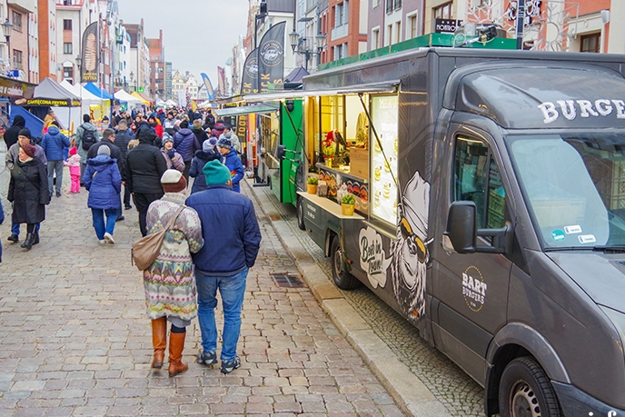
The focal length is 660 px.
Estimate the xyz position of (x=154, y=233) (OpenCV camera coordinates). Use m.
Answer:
(-1.25, 0.19, 5.27)

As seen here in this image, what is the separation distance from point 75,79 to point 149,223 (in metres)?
74.1

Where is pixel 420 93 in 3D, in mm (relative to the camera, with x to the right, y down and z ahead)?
(914, -980, 5568)

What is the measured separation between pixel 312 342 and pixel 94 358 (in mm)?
2015

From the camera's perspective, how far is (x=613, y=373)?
3.32 meters

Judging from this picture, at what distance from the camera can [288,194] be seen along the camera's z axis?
13796mm

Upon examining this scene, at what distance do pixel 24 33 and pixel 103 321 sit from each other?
50.6 m

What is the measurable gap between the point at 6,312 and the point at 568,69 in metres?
6.09

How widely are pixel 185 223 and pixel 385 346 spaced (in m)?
2.26

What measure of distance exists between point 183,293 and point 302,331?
6.18ft

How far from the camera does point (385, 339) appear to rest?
6.50 meters

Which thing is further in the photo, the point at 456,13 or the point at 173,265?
the point at 456,13

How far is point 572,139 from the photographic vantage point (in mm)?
4416

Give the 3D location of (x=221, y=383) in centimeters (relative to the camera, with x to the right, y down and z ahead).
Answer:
(-74, 142, 540)

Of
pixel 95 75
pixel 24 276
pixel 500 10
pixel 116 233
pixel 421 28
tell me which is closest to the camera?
pixel 24 276

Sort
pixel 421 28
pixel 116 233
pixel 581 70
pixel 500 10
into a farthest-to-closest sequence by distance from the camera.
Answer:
pixel 421 28 > pixel 500 10 > pixel 116 233 > pixel 581 70

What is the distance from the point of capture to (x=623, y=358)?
3283 mm

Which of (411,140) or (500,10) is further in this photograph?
(500,10)

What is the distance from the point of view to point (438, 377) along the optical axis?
5.55m

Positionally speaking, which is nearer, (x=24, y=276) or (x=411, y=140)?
(x=411, y=140)

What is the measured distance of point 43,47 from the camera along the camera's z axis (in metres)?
58.4

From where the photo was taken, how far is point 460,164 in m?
4.98

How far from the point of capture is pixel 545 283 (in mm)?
3804
